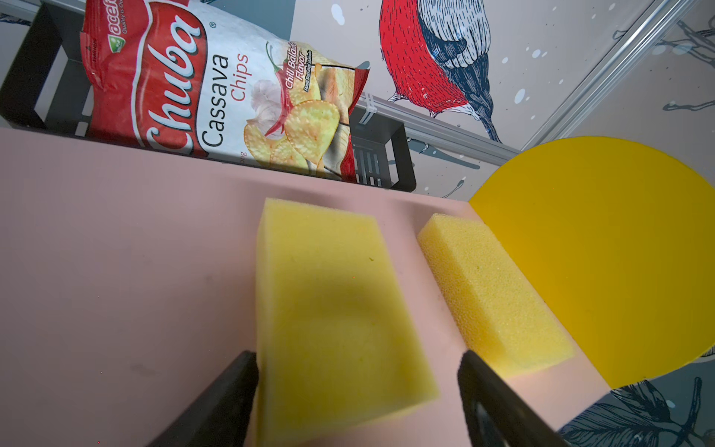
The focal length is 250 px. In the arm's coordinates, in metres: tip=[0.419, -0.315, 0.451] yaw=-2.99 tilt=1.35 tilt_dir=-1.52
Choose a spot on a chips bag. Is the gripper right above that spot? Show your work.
Chips bag: at (216, 88)
Where the gripper would land: (350, 366)
Offset right in the picture ≈ -0.137 m
Offset up in the picture ≈ 0.235 m
Picture right, in the arm's axes = (cos(yaw), sin(yaw)) = (cos(-2.99), sin(-2.99)) = (-0.989, -0.151)
Picture up, in the arm's axes = (-sin(yaw), cos(yaw)) = (0.151, -0.989)
Move = offset right * picture right + offset up * picture up = -0.137 * (-0.989, -0.151) + 0.235 * (0.151, -0.989) = (0.171, -0.212) m
Goal = tip + move = (0.419, -0.315) + (0.171, -0.212) = (0.590, -0.527) m
Distance to move = sqrt(0.171^2 + (-0.212)^2) = 0.272 m
Lined up (within 0.02 m)? 0.272 >= 0.02, so no
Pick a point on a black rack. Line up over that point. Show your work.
Black rack: at (404, 162)
Where the gripper would land: (350, 366)
Offset right in the picture ≈ 0.110 m
Offset up in the picture ≈ 0.310 m
Picture right, in the arm's axes = (cos(yaw), sin(yaw)) = (cos(-2.99), sin(-2.99)) = (-0.989, -0.151)
Picture up, in the arm's axes = (-sin(yaw), cos(yaw)) = (0.151, -0.989)
Move = offset right * picture right + offset up * picture up = 0.110 * (-0.989, -0.151) + 0.310 * (0.151, -0.989) = (-0.062, -0.323) m
Goal = tip + move = (0.419, -0.315) + (-0.062, -0.323) = (0.357, -0.638) m
Distance to move = sqrt((-0.062)^2 + (-0.323)^2) = 0.329 m
Lined up to begin with (within 0.02 m)? 0.329 >= 0.02, so no
